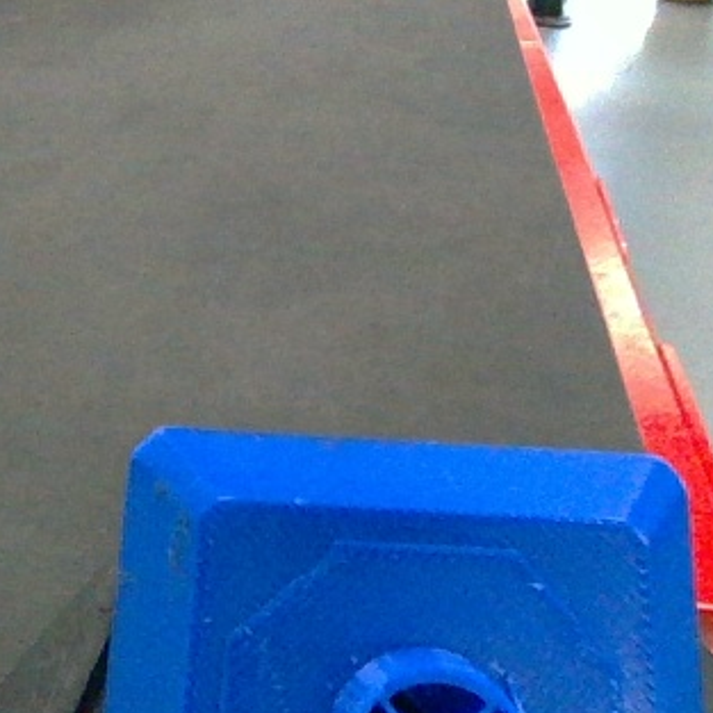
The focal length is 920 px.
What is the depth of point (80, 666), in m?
0.07
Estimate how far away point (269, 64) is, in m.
1.12
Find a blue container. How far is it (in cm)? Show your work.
Pixel: (411, 657)
Edge pixels: (112, 651), (695, 651)
Span in pixels = 695 - 112 = 583 px
Physical span ≈ 4.4 cm
Distance from the camera = focal length * physical span / span in pixels = 920 * 4.4 / 583 = 6.9 cm
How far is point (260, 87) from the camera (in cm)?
105.2
